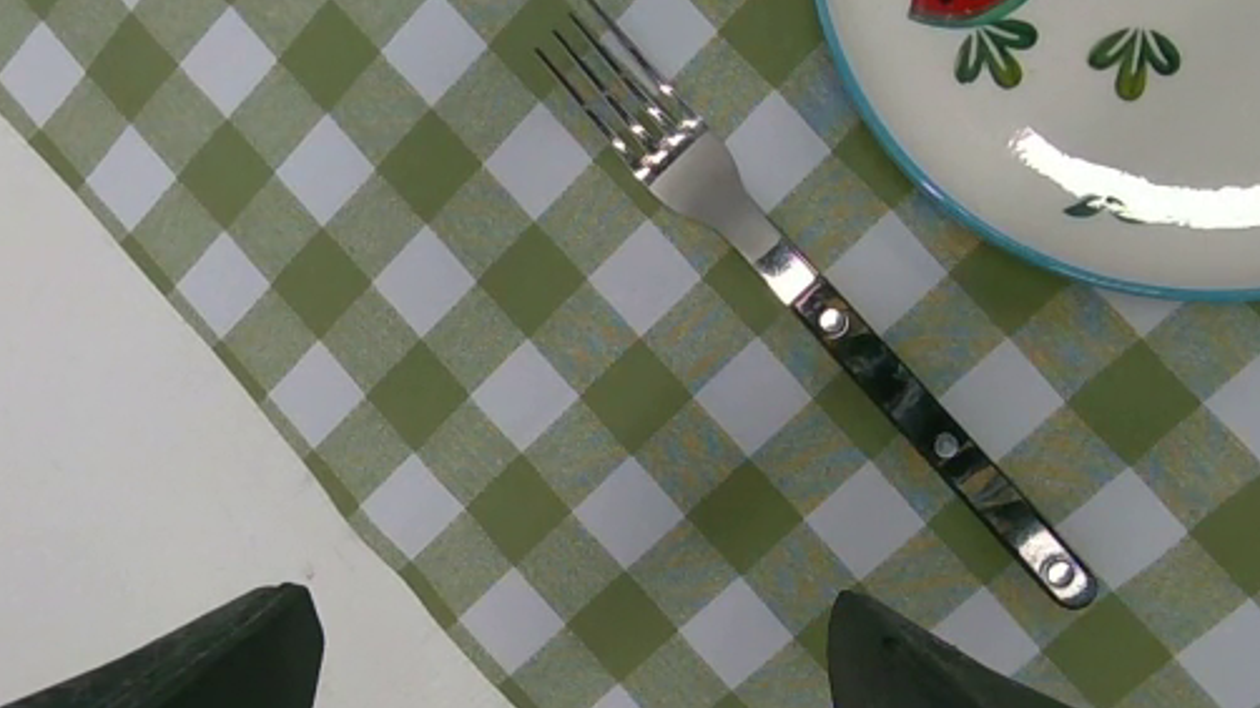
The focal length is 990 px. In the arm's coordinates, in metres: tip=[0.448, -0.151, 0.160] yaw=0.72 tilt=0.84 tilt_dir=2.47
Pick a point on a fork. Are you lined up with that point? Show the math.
Fork: at (673, 154)
Spot straight below the gripper: (687, 520)
Offset right in the image: about -0.004 m
Offset up in the image: about 0.106 m
Image right, in the arm's axes = (cos(yaw), sin(yaw)) = (cos(0.72), sin(0.72)) = (0.752, 0.659)
Image up, in the arm's axes = (-sin(yaw), cos(yaw)) = (-0.659, 0.752)
Move = offset right * image right + offset up * image up = -0.004 * (0.752, 0.659) + 0.106 * (-0.659, 0.752) = (-0.073, 0.077) m
New position = tip + move = (0.448, -0.151) + (-0.073, 0.077) = (0.375, -0.074) m
Length of the move = sqrt((-0.073)^2 + 0.077^2) = 0.106 m
Lined up (within 0.02 m)? 0.106 >= 0.02, so no
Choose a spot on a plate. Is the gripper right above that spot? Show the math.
Plate: at (1130, 79)
Spot straight below the gripper: (687, 520)
Offset right in the image: about 0.115 m
Offset up in the image: about 0.119 m
Image right, in the arm's axes = (cos(yaw), sin(yaw)) = (cos(0.72), sin(0.72)) = (0.752, 0.659)
Image up, in the arm's axes = (-sin(yaw), cos(yaw)) = (-0.659, 0.752)
Move = offset right * image right + offset up * image up = 0.115 * (0.752, 0.659) + 0.119 * (-0.659, 0.752) = (0.008, 0.165) m
New position = tip + move = (0.448, -0.151) + (0.008, 0.165) = (0.456, 0.014) m
Length of the move = sqrt(0.008^2 + 0.165^2) = 0.165 m
Lined up (within 0.02 m)? 0.165 >= 0.02, so no
